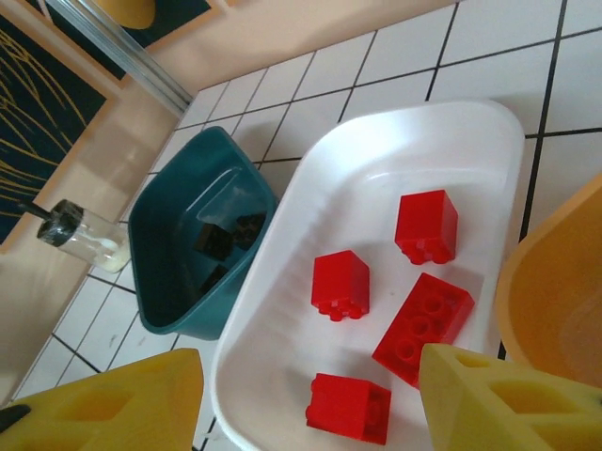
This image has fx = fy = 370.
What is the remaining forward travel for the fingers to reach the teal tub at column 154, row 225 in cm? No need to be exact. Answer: 35 cm ahead.
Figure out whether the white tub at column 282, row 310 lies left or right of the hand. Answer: Going by the photo, left.
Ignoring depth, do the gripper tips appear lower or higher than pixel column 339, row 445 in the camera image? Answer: The gripper tips are higher in the camera image.
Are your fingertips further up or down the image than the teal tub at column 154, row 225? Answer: In the image, the fingertips appear further down.
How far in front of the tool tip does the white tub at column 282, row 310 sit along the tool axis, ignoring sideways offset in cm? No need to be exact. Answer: Roughly 16 cm.
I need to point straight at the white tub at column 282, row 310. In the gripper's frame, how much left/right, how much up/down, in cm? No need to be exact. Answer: It's 2 cm to the left and 11 cm down in the gripper's frame.
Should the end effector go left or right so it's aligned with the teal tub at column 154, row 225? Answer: Left, judging by the image.
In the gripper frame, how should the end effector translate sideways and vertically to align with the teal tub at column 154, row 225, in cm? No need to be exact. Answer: The sideways and vertical offset from the gripper's axis to the teal tub at column 154, row 225 is 19 cm to the left and 13 cm down.
